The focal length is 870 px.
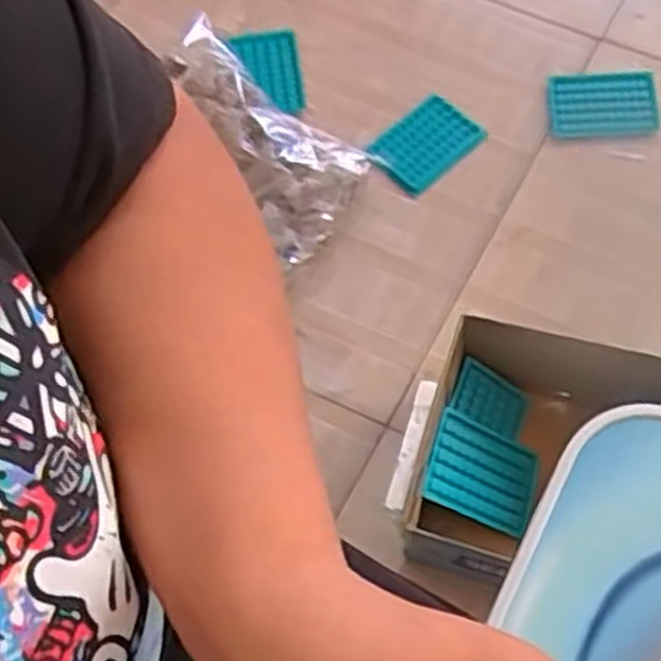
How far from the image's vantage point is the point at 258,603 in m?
0.230

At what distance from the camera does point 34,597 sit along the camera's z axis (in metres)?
0.232

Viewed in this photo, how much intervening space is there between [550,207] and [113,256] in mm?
830

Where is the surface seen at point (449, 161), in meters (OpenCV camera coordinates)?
(0.148, -0.202, 1.094)

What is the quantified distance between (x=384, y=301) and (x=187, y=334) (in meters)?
0.738

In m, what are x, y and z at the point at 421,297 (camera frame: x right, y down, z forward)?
(0.106, -0.036, 1.011)

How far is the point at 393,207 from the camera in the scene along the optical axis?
3.489 ft

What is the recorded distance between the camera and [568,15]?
1192 millimetres

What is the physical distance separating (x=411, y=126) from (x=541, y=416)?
42.0cm

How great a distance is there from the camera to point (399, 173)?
108.6 cm

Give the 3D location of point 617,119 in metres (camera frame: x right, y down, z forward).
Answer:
(0.363, -0.262, 1.113)

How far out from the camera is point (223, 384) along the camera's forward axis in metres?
0.278

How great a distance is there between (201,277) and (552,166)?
2.813 ft

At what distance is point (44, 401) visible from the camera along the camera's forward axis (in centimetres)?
23.1

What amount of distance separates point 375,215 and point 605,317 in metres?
0.294

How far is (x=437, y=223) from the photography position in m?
1.049

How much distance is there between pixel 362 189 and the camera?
1.077 m

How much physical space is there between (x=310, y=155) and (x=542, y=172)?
307mm
